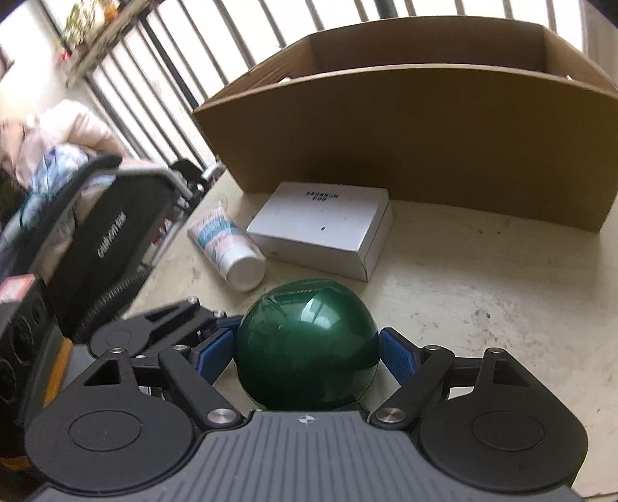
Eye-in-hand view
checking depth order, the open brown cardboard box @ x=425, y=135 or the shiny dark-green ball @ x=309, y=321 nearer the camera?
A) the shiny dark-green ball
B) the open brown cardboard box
A
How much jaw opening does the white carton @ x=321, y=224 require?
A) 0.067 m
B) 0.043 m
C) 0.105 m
A
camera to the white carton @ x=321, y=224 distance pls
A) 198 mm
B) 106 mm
A
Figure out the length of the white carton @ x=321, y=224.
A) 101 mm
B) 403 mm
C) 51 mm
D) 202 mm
A
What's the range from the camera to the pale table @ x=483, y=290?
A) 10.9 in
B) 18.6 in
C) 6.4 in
C
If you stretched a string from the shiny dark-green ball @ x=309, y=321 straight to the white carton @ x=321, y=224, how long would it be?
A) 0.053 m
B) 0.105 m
B
